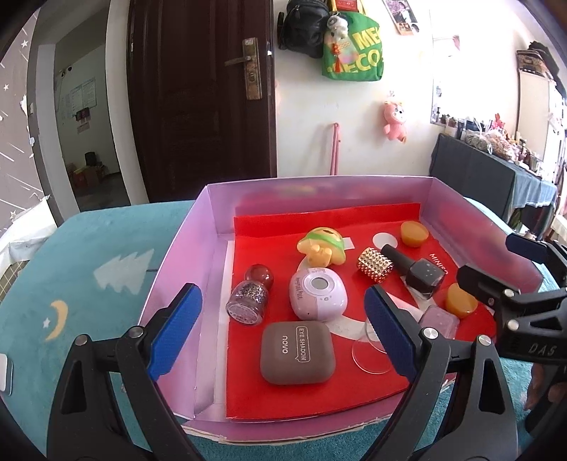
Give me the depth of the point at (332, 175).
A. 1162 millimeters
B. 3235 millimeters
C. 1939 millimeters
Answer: A.
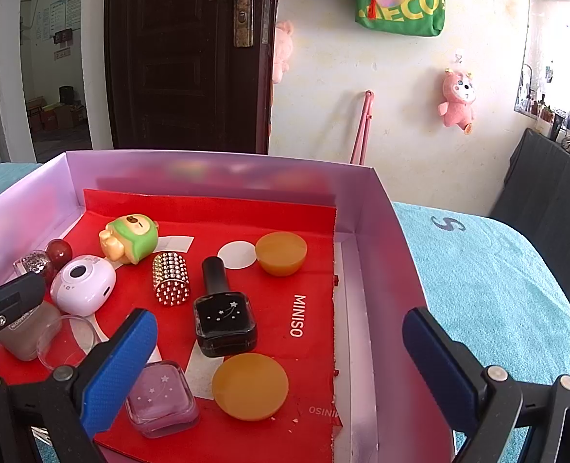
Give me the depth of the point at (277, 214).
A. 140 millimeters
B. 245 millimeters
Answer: B.
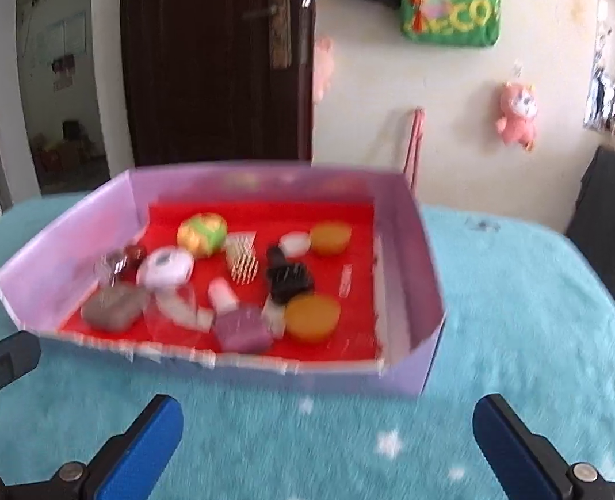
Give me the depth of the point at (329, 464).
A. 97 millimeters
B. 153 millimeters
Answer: B.
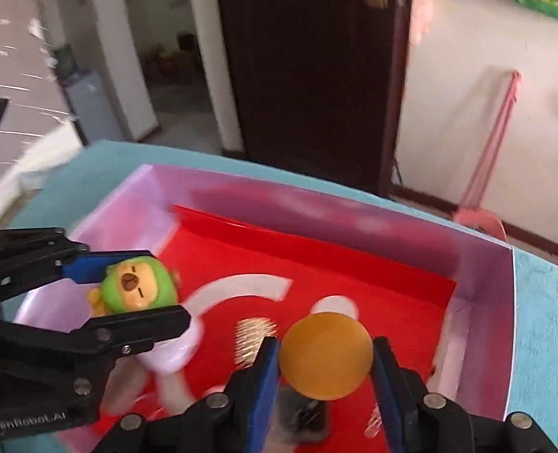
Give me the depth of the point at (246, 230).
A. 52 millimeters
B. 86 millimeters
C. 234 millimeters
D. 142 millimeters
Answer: C.
